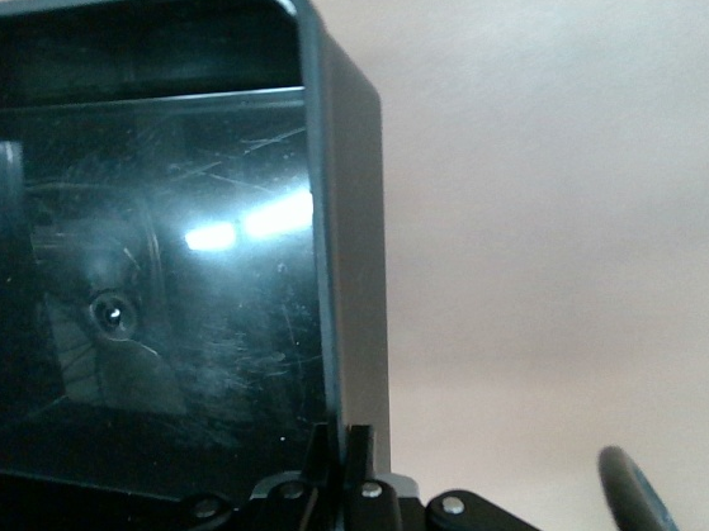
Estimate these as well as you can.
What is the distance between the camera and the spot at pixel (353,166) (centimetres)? 14.7 cm
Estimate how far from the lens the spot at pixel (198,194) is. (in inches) 9.9 in
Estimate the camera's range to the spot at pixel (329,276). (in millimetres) 128 mm
